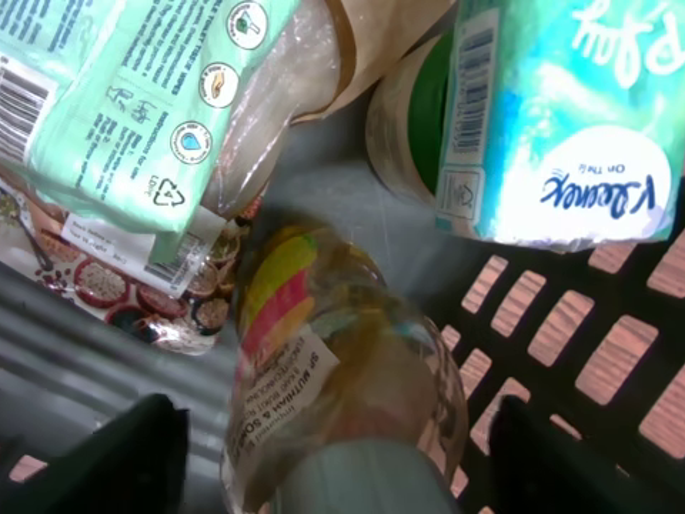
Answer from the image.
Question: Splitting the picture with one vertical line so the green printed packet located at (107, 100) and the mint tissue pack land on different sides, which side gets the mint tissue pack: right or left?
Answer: right

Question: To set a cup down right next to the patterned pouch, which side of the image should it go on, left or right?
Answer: left

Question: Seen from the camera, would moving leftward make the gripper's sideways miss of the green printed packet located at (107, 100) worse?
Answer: no

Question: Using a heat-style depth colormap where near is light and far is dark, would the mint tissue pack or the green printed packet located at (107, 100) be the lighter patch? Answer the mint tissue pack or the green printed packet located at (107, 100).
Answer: the mint tissue pack

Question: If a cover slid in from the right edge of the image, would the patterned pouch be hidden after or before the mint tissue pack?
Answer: after

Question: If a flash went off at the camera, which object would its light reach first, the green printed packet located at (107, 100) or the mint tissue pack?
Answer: the mint tissue pack

